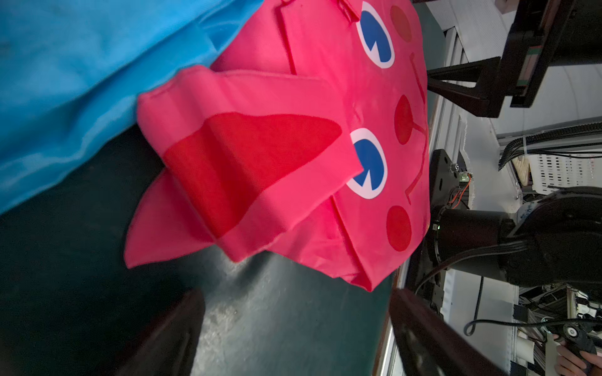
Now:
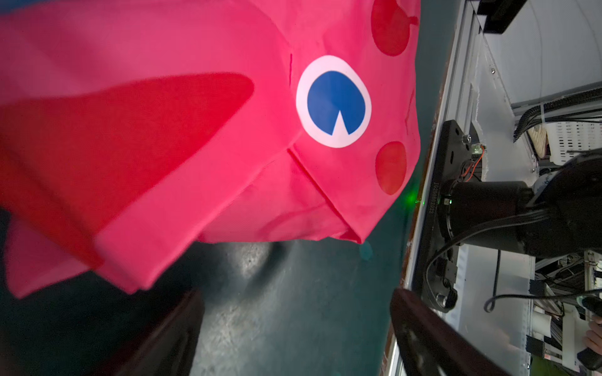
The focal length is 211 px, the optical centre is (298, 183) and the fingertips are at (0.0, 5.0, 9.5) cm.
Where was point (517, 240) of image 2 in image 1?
[499, 268]
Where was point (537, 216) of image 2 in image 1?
[517, 246]
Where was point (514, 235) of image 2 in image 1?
[496, 263]
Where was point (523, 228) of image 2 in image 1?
[504, 258]
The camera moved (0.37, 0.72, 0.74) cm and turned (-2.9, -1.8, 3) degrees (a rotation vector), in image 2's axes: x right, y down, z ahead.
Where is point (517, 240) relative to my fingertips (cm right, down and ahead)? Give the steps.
In image 1: (499, 268)
Lens distortion: small
With the camera's turn undone = (499, 268) rotated by (2.9, 1.8, -3) degrees = (512, 247)
Parallax in y = 247 - 240 = 7 px, too small to triangulate
Estimated depth ~ 18.3 cm
Right of the camera ~ 19.0 cm
Down from the camera ~ 4.6 cm
From the fingertips = (right, down, depth) - fingertips = (19.0, 4.6, 18.3) - (0.0, 5.0, 9.5) = (19.0, -0.4, 8.8) cm
Between the fingers? no
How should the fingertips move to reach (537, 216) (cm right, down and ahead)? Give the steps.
In image 1: (517, 246)
Lens distortion: small, but non-square pixels can throw off triangulation
Estimated depth ~ 16.8 cm
Right of the camera = (x - centre x) * depth / focal length = (537 - 298) * 16.8 / 211 = 19.0 cm
Down from the camera = (y - centre y) * depth / focal length = (216 - 183) * 16.8 / 211 = 2.6 cm
From the fingertips = (right, down, depth) - fingertips = (19.0, 2.6, 16.8) - (0.0, 5.0, 9.5) = (19.0, -2.4, 7.3) cm
Between the fingers? no
